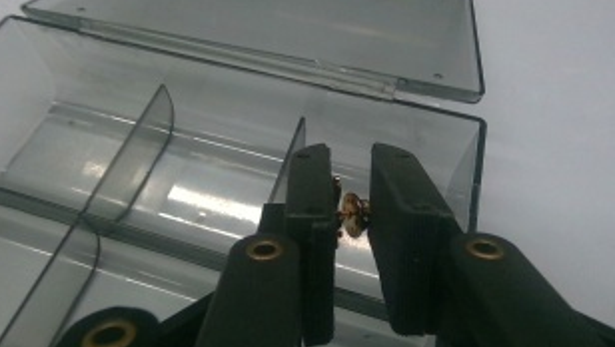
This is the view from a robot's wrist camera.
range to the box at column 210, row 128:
18.7 cm
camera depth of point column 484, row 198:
17.4 cm
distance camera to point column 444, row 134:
14.8 cm
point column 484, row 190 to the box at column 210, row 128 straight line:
11.6 cm
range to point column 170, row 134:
18.5 cm
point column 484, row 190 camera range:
17.6 cm
